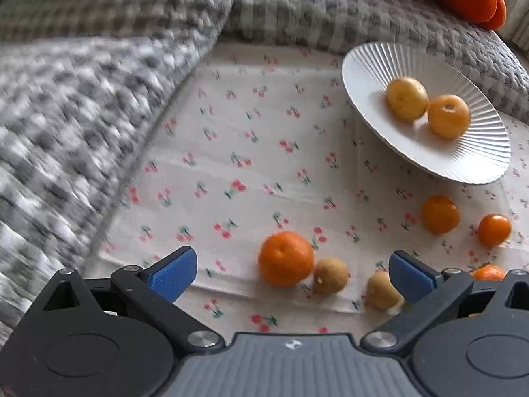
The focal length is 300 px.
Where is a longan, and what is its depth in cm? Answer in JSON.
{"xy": [330, 275], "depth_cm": 19.5}
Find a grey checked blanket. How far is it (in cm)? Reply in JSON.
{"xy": [79, 98], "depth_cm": 19.6}
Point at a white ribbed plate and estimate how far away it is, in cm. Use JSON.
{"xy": [480, 156], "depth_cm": 28.1}
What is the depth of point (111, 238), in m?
0.196
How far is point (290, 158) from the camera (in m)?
0.268
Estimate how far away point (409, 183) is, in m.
0.276
